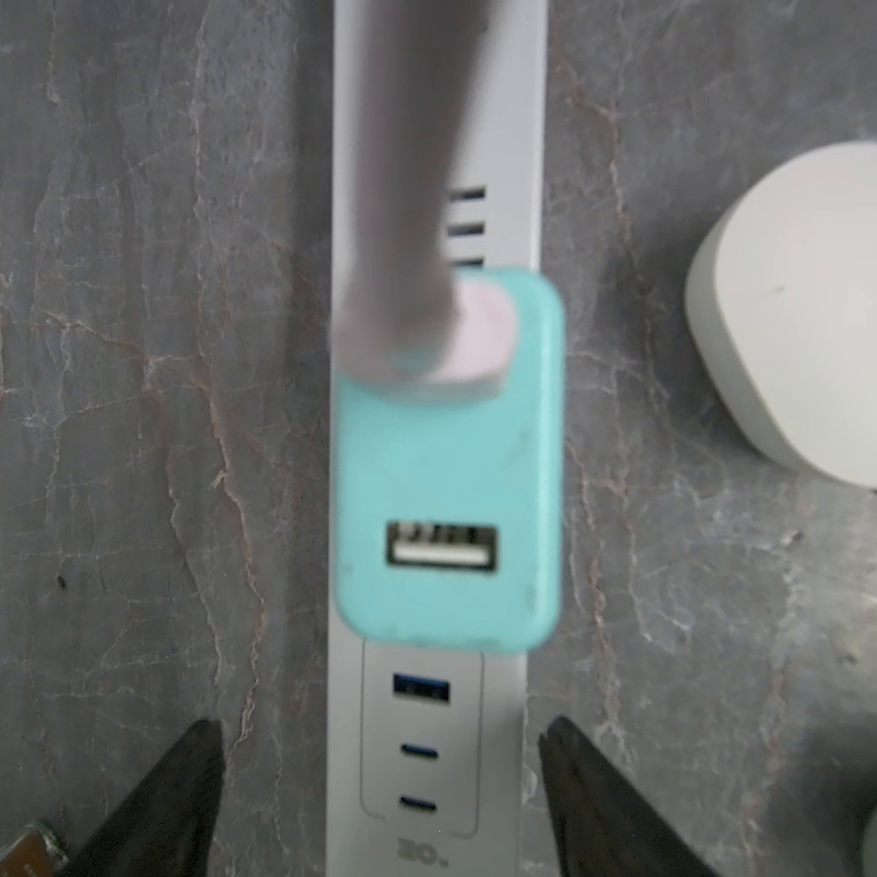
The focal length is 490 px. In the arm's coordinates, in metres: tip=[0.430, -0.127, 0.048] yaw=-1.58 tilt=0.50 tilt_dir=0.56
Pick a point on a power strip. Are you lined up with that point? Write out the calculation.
Power strip: at (426, 710)
Where the gripper would land: (395, 692)
Gap right in the picture ≈ 0.007 m
Gap up in the picture ≈ -0.003 m
Picture right, in the arm's axes = (cos(yaw), sin(yaw)) = (cos(-1.58), sin(-1.58)) = (-0.009, -1.000)
Picture up, in the arm's axes = (-sin(yaw), cos(yaw)) = (1.000, -0.009)
Move = gap right × picture right + gap up × picture up = 0.007 × (-0.009, -1.000) + (-0.003) × (1.000, -0.009) = (-0.003, -0.007) m
New position = tip + move = (0.430, -0.127) + (-0.003, -0.007) = (0.427, -0.134) m
Length of the move = √((-0.003)² + (-0.007)²) = 0.008 m
Lined up (within 0.02 m)? 0.008 < 0.02, so yes
